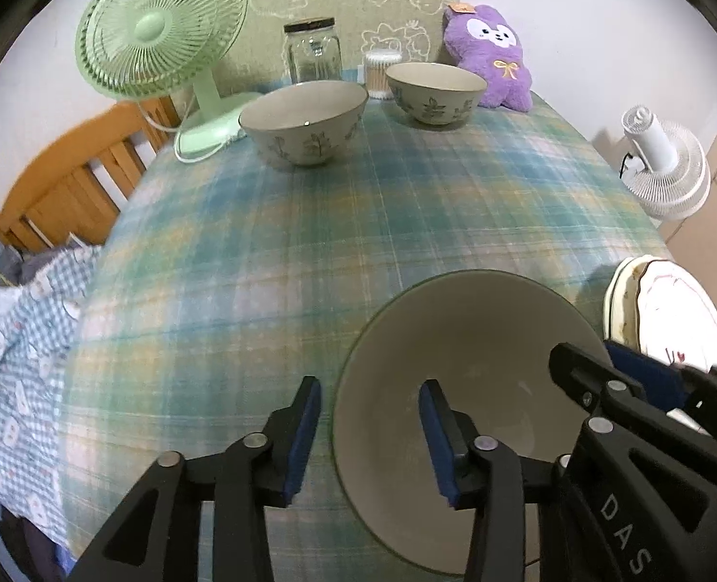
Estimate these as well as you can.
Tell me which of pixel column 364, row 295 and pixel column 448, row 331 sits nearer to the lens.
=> pixel column 448, row 331
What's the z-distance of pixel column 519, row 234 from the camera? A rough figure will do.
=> 9 inches
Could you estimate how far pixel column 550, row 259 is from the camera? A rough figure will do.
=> 8 inches
